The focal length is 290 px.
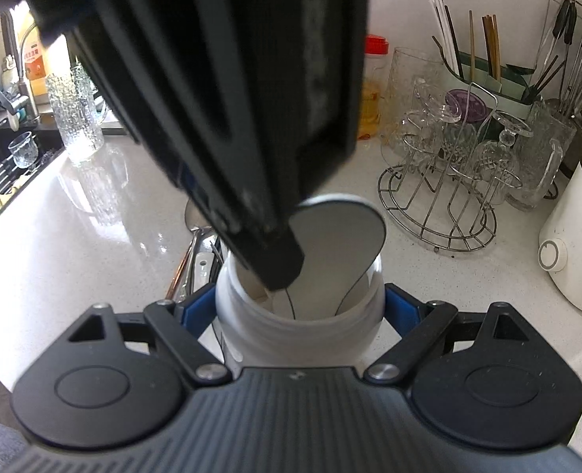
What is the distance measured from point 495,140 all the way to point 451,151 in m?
0.066

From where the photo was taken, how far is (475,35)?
12.80 inches

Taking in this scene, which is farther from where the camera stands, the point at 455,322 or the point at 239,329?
the point at 239,329

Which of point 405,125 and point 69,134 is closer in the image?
point 405,125

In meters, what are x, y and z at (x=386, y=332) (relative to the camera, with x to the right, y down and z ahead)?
(0.079, 0.081, 0.227)

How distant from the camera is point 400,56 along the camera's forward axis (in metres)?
0.355

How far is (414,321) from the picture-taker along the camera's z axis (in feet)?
0.305

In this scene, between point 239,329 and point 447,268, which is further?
point 447,268

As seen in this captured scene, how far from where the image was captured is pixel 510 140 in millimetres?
266

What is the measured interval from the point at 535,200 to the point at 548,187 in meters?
0.032

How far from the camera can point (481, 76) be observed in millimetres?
335

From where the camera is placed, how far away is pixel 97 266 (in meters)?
0.259

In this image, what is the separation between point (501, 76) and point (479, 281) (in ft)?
1.130

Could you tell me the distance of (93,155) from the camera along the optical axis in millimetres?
401

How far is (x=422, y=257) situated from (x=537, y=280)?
0.166 meters

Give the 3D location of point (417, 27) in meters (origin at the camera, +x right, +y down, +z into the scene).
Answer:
(0.208, -0.342, 0.359)

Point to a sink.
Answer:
(9, 162)

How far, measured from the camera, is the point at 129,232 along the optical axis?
293mm

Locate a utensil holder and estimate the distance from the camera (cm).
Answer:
(487, 71), 33.3 cm
